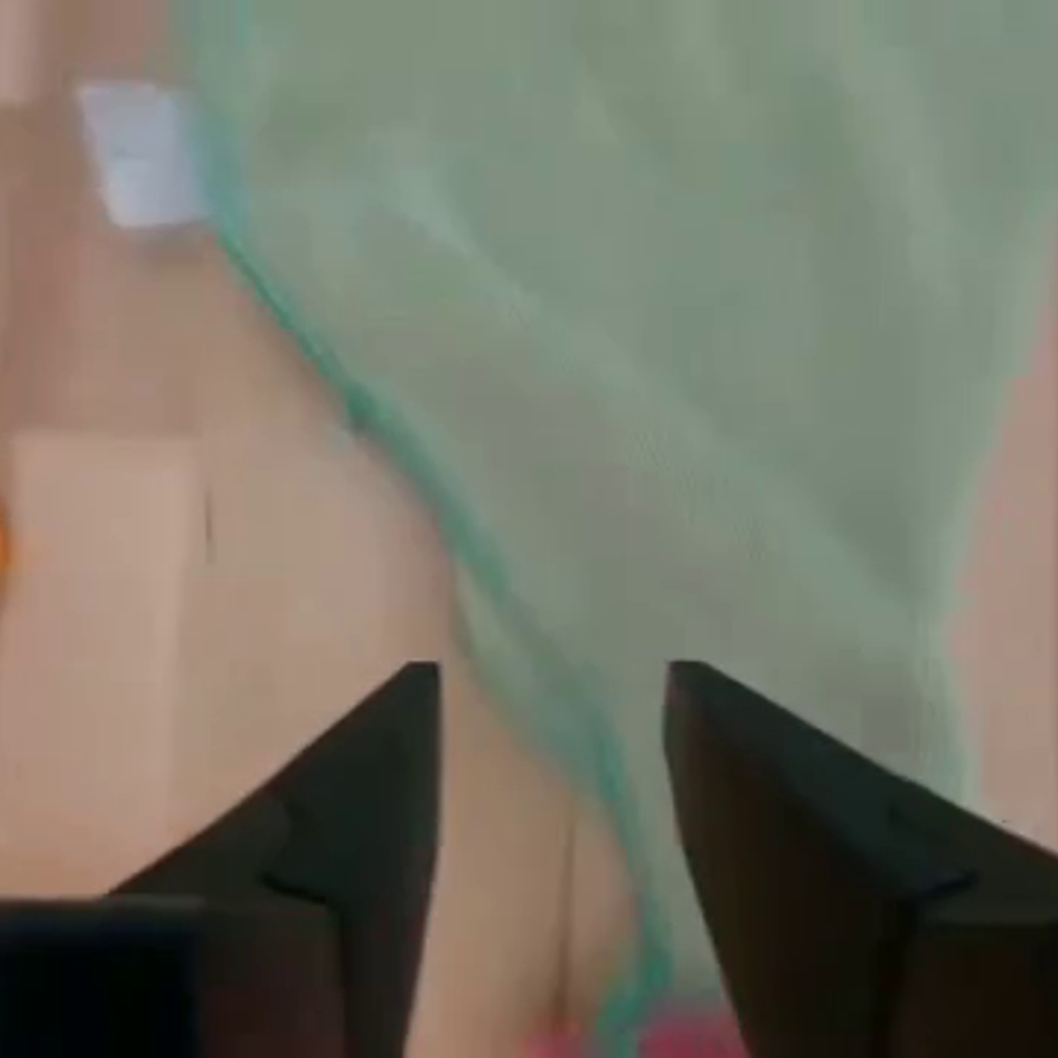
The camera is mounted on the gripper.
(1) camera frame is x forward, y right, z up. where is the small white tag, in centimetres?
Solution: 22.8, -8.3, 10.0
